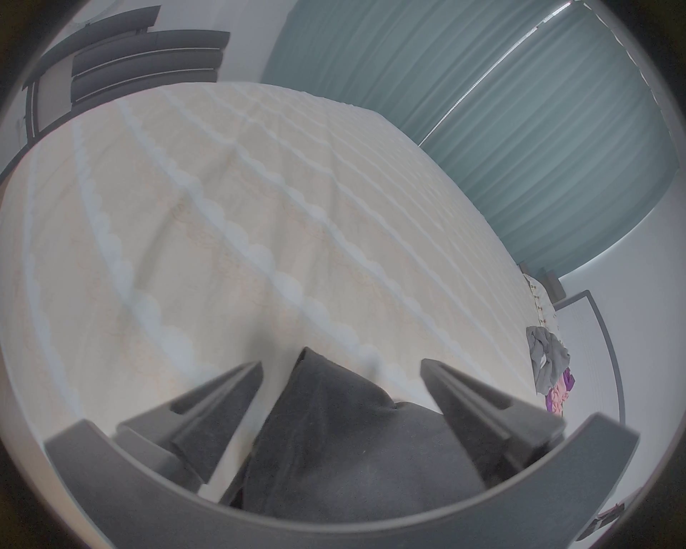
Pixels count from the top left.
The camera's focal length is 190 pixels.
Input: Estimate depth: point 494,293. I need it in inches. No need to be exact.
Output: around 15 inches
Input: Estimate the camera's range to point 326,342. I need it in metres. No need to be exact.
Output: around 0.12 metres
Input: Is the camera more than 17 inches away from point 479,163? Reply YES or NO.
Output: YES
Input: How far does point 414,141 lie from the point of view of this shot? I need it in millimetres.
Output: around 1130 millimetres
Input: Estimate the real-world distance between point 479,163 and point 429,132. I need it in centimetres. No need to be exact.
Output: around 43 centimetres
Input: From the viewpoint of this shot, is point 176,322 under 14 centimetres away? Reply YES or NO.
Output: YES
